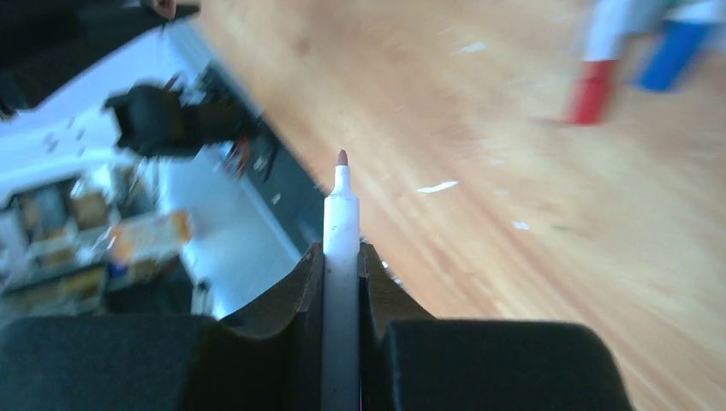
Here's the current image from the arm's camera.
In camera coordinates, the surface at column 519, row 227 has a depth of 25.6 cm.
The distance of the surface at column 519, row 227 from the surface at column 328, row 230 is about 17.5 cm.
In this photo, of the surface at column 673, row 276 and the surface at column 348, row 107, the one closer to the camera is the surface at column 673, row 276.
Relative to the camera, the surface at column 665, row 276 sits at a depth of 20.0 cm.
The camera is separated from the surface at column 570, row 146 by 21.9 cm.
From the viewpoint of this photo, the surface at column 328, row 230 is 13.1 cm away.
The Euclidean distance from the surface at column 665, row 276 to the surface at column 348, row 107 measures 26.9 cm.
In this image, the depth of the surface at column 516, row 20 is roughly 22.4 cm.
